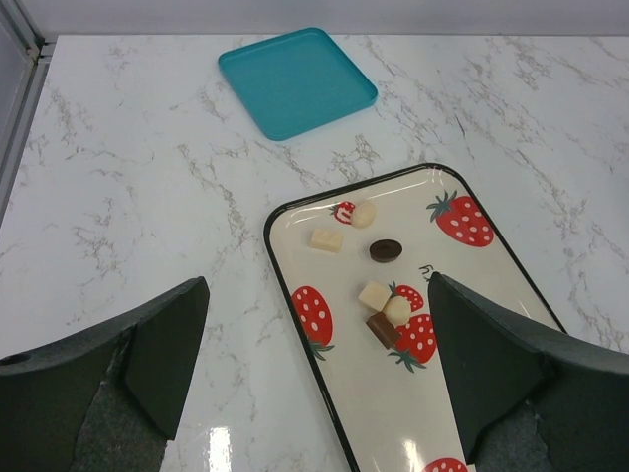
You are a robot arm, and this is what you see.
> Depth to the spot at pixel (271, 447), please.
353 mm.
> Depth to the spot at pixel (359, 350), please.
397 mm.
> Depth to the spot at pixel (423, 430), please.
365 mm.
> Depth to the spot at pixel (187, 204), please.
468 mm.
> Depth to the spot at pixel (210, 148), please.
510 mm.
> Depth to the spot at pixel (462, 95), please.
593 mm.
